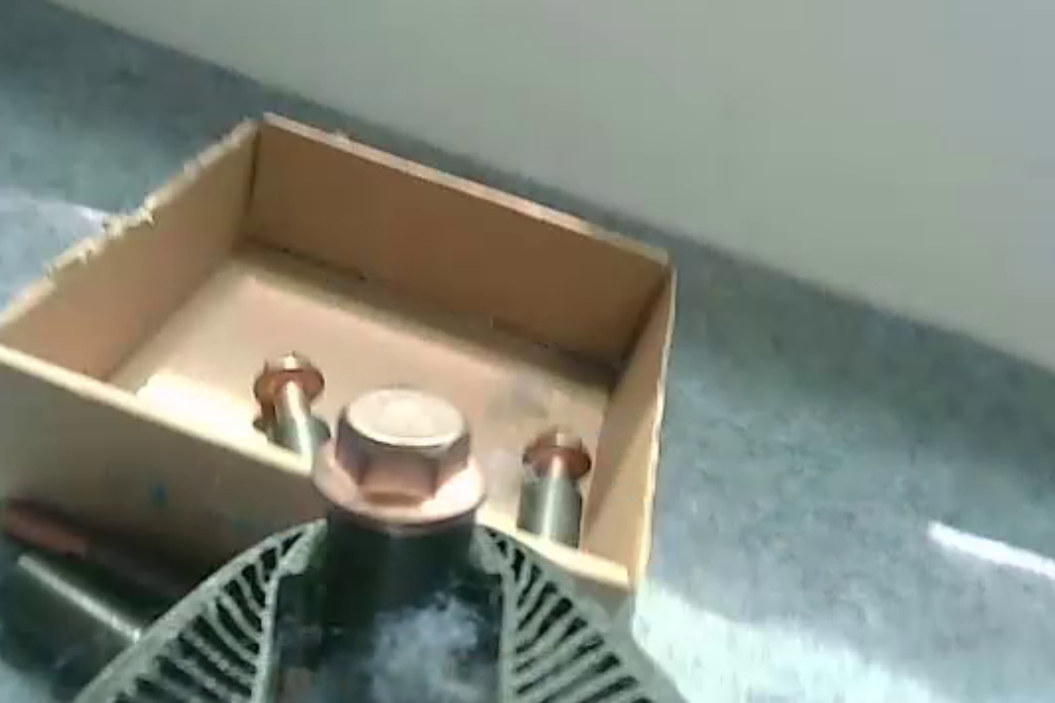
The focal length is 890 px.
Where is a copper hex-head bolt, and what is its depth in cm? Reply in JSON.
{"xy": [287, 385], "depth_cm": 25.9}
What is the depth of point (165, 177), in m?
0.363
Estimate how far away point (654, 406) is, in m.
0.244
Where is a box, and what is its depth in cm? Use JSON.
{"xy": [305, 240], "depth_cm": 32.6}
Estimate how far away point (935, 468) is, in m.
0.333
